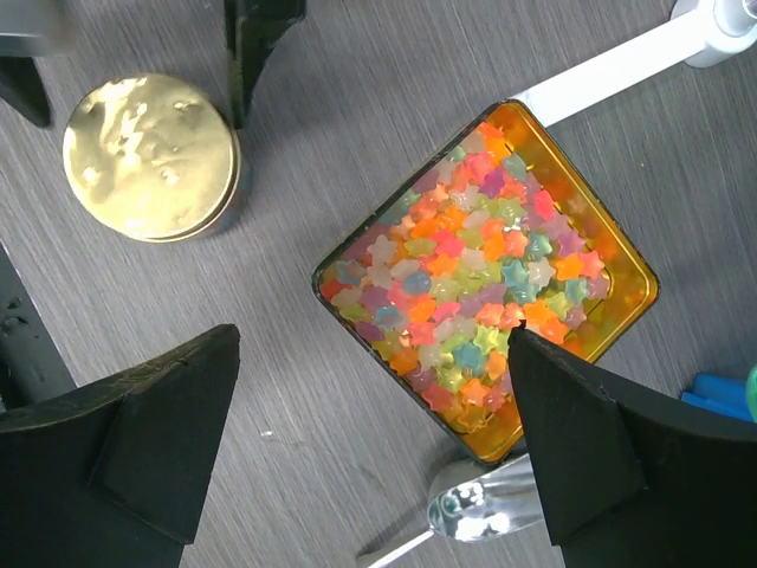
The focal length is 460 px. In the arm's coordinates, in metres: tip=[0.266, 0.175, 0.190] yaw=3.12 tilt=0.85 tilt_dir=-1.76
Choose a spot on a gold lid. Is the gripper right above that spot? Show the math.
Gold lid: pixel (150, 153)
Spot straight below the gripper: (333, 304)
Error right in the image ≈ -0.095 m
Error up in the image ≈ 0.079 m
Image right, in the arm's axes = (cos(yaw), sin(yaw)) = (cos(3.12), sin(3.12)) = (-1.000, 0.022)
Image up, in the arm's axes = (-sin(yaw), cos(yaw)) = (-0.022, -1.000)
Move = error right × image right + error up × image up = -0.095 × (-1.000, 0.022) + 0.079 × (-0.022, -1.000) = (0.093, -0.081) m
New position = tip + move = (0.266, 0.175) + (0.093, -0.081) = (0.359, 0.094) m
Length of the move = √(0.093² + (-0.081)²) = 0.123 m
Lined up (within 0.02 m)? 0.123 ≥ 0.02, so no
